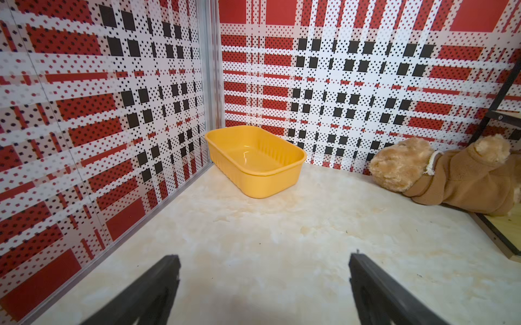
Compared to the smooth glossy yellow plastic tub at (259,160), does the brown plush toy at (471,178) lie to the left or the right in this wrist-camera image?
Right.

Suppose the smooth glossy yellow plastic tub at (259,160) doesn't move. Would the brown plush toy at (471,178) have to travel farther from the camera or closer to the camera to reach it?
Farther.

